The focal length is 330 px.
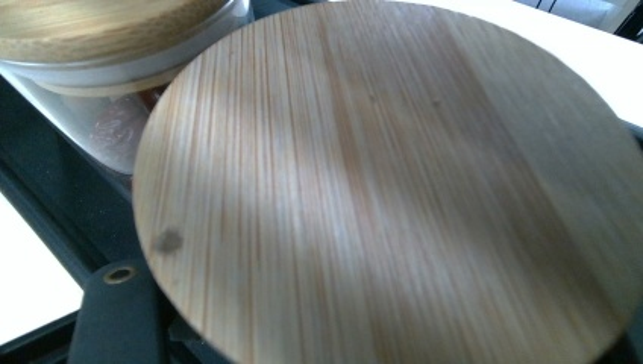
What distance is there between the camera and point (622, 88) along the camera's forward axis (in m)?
0.197

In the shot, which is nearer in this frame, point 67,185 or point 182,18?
point 182,18

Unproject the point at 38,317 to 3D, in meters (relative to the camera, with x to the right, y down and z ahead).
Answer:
(-0.105, 0.051, 0.122)

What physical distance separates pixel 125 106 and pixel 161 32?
0.98 inches

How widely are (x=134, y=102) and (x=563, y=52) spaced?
25.7cm

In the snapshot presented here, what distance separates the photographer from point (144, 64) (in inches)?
2.65

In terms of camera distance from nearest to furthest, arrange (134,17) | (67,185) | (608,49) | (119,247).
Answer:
1. (134,17)
2. (119,247)
3. (67,185)
4. (608,49)

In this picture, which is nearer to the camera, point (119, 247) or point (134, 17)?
point (134, 17)

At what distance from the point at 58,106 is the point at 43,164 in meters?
0.100

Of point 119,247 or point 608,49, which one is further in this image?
point 608,49

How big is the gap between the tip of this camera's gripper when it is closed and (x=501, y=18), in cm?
21.9

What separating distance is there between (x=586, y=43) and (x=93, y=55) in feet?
0.934

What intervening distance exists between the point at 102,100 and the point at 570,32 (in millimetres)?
288

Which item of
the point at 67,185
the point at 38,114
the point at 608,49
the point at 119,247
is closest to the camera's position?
the point at 119,247

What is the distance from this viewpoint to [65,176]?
0.148 meters

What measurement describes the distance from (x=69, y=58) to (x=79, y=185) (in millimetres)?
104

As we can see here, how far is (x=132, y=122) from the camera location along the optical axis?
0.085m

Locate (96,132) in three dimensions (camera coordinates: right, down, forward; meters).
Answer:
(-0.060, -0.013, 0.087)

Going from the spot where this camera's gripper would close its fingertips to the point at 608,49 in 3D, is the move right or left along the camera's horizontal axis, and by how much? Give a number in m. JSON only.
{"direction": "right", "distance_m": 0.184}

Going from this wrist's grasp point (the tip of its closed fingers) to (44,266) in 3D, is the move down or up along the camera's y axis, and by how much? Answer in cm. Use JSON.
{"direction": "down", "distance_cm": 2.8}

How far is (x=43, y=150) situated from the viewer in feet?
0.512

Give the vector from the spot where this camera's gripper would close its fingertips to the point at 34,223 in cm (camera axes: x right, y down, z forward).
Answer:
(-11.8, 0.9, 1.2)

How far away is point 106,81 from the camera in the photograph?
69 millimetres

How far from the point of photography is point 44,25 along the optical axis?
6.0cm

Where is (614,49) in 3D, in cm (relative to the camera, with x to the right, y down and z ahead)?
(19.7, -8.9, 21.9)

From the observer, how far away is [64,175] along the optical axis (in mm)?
148

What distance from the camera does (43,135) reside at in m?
0.162
